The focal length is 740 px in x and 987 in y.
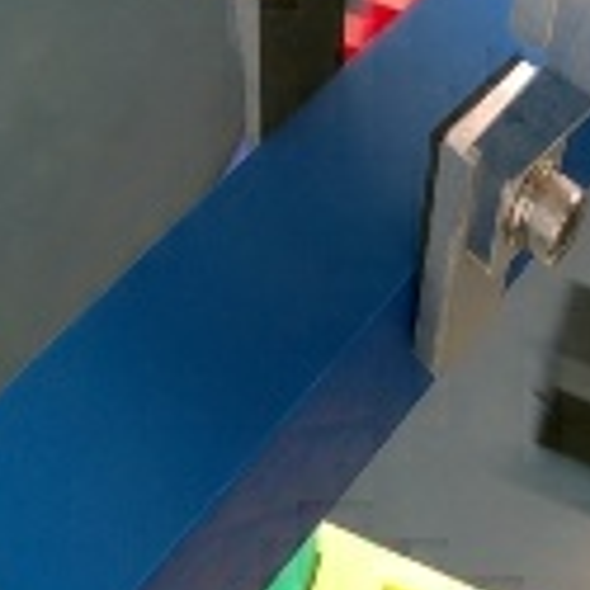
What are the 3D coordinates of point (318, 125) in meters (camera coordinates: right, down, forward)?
(0.005, -0.027, 0.162)

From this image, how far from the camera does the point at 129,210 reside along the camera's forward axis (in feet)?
1.744

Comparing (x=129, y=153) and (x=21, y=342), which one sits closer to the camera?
(x=21, y=342)

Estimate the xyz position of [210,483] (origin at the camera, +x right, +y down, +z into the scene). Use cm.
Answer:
(-1.4, 2.3, 12.1)

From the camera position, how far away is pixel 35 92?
0.494m

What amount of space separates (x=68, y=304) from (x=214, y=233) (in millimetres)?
361

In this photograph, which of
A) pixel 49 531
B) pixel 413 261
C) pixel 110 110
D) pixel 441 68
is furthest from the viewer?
pixel 110 110

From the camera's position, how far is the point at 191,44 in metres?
0.603

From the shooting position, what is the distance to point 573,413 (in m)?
0.454

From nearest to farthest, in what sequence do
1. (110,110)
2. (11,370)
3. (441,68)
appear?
(441,68) → (11,370) → (110,110)

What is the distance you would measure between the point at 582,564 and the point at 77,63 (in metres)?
0.413

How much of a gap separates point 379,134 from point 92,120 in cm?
39.9

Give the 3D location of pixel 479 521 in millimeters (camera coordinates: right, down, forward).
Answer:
(116, 107, 455)

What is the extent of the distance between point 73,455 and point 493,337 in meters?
0.444

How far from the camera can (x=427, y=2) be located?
0.183 m

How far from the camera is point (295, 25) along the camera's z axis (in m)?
0.154

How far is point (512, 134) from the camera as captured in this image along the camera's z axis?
0.395 ft

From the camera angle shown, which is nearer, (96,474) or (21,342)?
(96,474)

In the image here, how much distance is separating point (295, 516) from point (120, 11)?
0.470 m

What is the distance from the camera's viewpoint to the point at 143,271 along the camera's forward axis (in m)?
0.143

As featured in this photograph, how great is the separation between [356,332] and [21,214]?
1.262 ft

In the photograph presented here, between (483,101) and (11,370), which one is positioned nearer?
(483,101)

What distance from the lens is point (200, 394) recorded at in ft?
0.425
